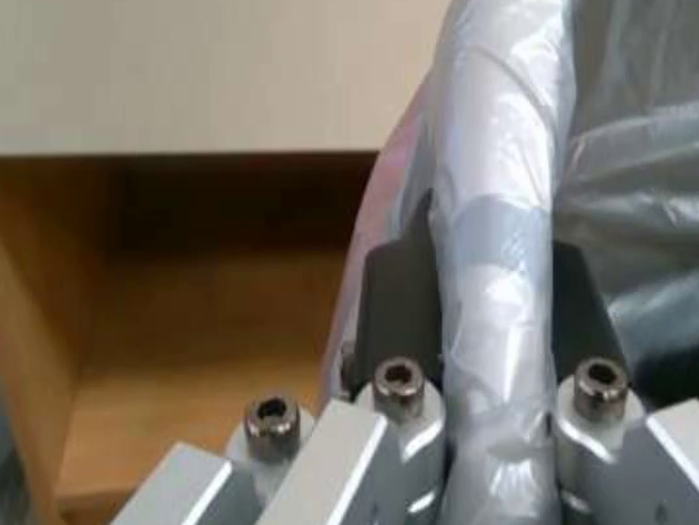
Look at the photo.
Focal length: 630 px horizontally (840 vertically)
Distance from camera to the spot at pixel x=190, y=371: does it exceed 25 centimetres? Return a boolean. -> true
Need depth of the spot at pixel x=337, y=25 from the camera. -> The depth is 29.1 centimetres.
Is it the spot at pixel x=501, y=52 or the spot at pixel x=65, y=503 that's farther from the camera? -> The spot at pixel x=65, y=503 is farther.
